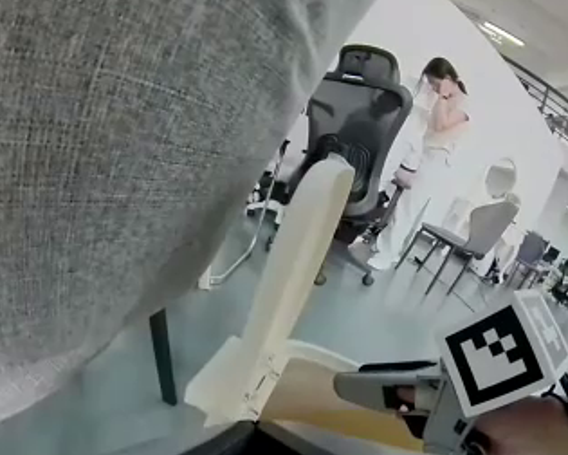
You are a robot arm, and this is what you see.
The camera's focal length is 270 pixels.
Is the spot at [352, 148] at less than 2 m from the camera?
yep
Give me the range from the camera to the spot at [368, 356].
103.9 cm
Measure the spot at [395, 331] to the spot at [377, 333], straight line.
13.9 cm
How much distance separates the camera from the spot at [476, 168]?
350.1 cm
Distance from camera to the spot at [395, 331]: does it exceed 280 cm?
nope
